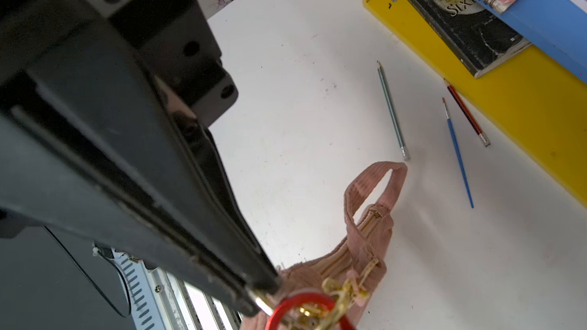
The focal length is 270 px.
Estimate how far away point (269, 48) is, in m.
0.49
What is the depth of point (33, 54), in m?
0.06
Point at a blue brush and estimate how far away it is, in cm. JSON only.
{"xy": [459, 155], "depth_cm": 37.8}
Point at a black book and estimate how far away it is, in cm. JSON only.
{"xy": [460, 20], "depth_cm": 40.1}
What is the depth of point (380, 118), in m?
0.41
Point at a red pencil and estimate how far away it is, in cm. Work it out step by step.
Pixel: (467, 112)
Edges: (448, 83), (488, 145)
Apparent span = √((488 - 448)² + (145 - 83)²) = 74 px
Actual span ≈ 10.6 cm
Distance = focal length · actual span / apparent span = 270 · 10.6 / 74 = 38.7 cm
